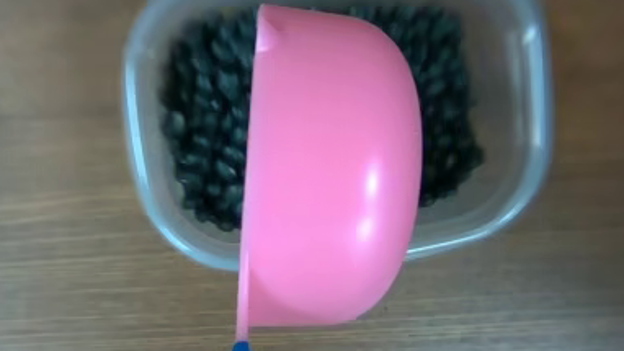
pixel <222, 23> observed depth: 21.4 cm.
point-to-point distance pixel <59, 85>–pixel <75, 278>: 9.9 cm.
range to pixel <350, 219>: 9.1 cm.
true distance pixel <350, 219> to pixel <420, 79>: 16.8 cm.
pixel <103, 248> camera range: 26.1 cm.
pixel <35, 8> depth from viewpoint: 24.7 cm.
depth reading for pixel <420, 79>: 24.6 cm.
